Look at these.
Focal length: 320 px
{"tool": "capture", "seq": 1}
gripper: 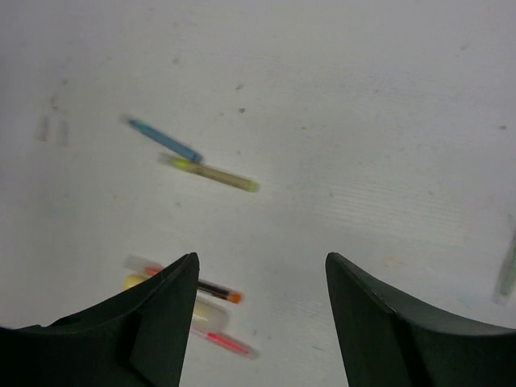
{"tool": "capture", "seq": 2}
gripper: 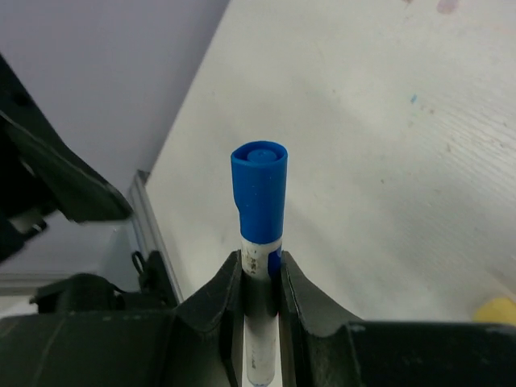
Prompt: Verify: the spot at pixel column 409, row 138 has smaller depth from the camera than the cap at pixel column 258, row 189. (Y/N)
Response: N

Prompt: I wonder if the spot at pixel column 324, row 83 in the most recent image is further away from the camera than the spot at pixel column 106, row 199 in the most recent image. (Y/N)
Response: Y

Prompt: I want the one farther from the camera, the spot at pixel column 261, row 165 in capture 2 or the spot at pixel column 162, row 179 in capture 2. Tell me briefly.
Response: The spot at pixel column 162, row 179 in capture 2 is more distant.

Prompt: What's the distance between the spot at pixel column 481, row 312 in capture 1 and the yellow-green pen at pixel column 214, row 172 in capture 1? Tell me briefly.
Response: Just about 279 mm.

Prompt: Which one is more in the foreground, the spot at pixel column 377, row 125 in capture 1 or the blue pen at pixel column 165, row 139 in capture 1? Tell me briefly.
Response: Going with the spot at pixel column 377, row 125 in capture 1.

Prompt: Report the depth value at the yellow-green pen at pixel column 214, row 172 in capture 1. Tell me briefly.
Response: I'd estimate 336 mm.

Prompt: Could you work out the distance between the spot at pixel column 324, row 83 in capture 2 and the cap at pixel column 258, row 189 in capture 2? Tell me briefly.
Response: I get 241 mm.

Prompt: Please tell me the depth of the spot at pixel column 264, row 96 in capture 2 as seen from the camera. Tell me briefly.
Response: Somewhere near 368 mm.

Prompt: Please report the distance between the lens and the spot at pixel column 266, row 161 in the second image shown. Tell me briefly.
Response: Somewhere near 93 mm.

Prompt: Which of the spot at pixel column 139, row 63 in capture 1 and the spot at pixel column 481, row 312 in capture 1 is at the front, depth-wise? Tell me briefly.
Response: The spot at pixel column 481, row 312 in capture 1 sits closer.

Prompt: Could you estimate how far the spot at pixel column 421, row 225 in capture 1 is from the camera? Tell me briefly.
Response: Roughly 288 mm from the viewpoint.

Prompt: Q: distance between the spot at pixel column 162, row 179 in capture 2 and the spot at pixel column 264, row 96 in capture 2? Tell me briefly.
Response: Straight line: 267 mm.

